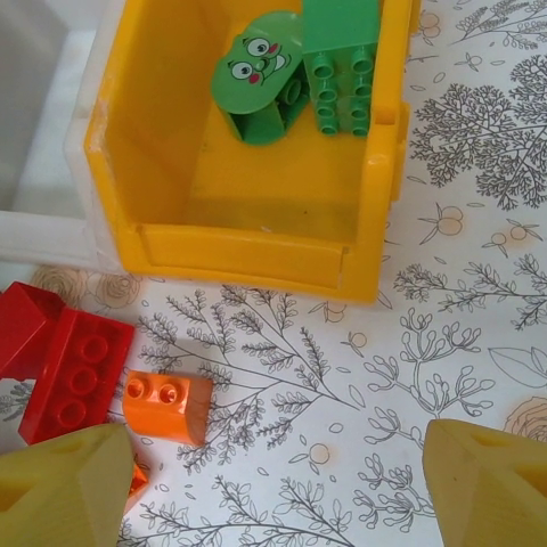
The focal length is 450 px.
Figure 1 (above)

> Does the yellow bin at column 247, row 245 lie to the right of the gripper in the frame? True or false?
False.
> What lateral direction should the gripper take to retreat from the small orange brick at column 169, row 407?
Right.
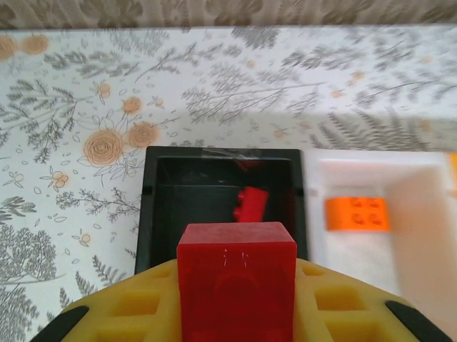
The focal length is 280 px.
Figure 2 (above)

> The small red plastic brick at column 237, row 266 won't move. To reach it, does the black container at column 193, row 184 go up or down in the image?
Down.
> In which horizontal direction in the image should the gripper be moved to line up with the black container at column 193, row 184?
Left.
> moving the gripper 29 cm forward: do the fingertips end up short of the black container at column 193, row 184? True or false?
False.
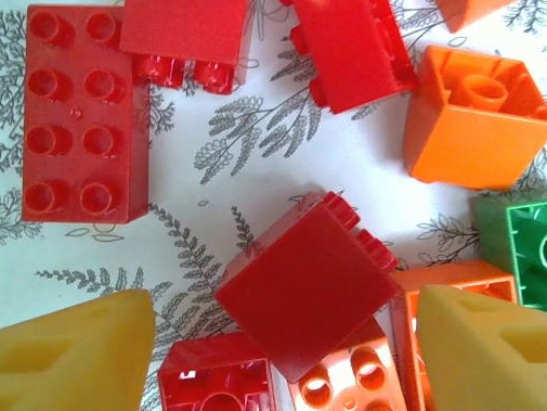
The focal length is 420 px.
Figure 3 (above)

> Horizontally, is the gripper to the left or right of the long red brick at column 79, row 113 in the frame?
Right.
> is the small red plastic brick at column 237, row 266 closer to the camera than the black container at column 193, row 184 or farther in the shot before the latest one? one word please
Closer.
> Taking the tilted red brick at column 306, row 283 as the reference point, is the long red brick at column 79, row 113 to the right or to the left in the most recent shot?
Left.
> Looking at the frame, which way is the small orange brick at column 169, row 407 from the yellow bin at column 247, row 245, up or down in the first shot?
Down.
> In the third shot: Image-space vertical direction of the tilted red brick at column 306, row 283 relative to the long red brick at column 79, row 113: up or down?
Down.
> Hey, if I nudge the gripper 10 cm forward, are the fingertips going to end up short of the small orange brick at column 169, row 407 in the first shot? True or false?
False.
